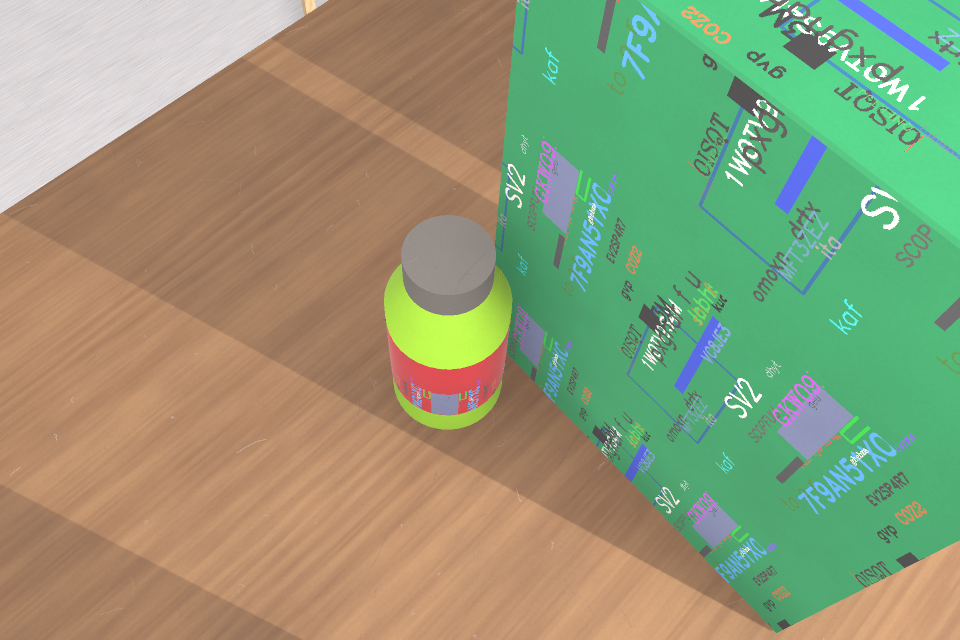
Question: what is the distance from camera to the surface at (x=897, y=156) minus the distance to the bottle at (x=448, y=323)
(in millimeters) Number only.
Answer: -120

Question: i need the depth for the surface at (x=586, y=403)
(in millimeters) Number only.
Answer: 331

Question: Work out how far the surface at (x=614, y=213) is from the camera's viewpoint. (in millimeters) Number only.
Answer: 239

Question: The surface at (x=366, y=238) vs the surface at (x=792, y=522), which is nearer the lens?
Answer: surface at (x=792, y=522)

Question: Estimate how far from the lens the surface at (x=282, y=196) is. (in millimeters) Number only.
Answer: 402

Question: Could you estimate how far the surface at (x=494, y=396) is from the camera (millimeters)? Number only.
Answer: 347

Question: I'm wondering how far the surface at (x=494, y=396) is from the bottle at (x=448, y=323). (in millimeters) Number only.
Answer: 70

